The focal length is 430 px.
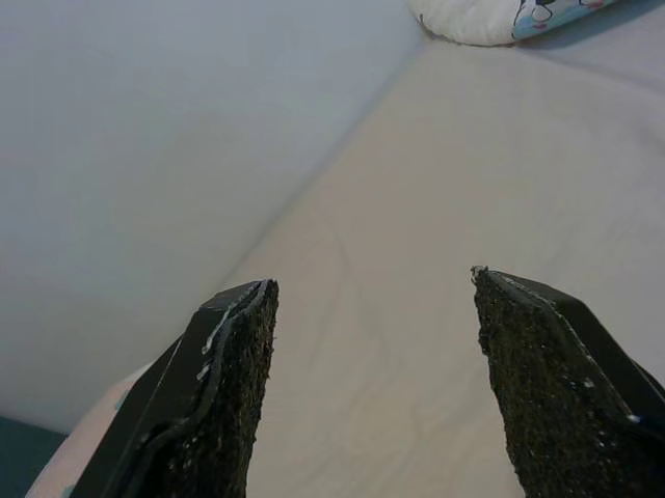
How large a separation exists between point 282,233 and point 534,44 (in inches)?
19.41

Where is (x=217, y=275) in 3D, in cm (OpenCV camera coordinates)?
(-25.8, 5.2, 92.7)

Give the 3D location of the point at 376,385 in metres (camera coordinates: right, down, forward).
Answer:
(0.036, 0.121, 0.383)

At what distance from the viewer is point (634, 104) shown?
332 mm

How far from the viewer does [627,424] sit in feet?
0.185

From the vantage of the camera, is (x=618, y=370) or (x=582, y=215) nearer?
(x=618, y=370)

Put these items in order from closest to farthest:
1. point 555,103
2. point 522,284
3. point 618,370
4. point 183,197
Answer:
1. point 618,370
2. point 522,284
3. point 555,103
4. point 183,197

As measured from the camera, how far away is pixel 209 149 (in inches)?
31.85

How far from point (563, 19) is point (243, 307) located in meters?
0.493

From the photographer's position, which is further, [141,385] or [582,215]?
[582,215]

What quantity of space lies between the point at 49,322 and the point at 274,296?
101.1 cm

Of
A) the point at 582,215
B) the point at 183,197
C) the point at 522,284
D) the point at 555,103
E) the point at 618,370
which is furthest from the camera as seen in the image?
the point at 183,197

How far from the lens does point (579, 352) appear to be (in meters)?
0.066

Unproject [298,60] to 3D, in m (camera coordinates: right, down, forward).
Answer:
(-0.070, -0.356, 0.787)

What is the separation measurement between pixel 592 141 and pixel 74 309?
977 millimetres

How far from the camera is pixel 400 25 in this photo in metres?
0.801

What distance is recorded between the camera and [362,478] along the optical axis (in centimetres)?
33.6

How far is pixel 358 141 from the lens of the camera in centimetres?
77.0

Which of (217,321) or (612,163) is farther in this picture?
(612,163)

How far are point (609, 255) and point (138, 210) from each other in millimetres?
796

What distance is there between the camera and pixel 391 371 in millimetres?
378

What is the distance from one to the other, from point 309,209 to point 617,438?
2.370 feet

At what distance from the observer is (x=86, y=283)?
2.898ft
